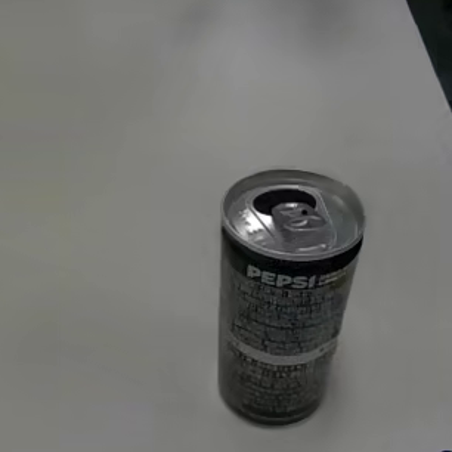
Q1. In this image, is the can narrower than 10 cm?
A1. yes

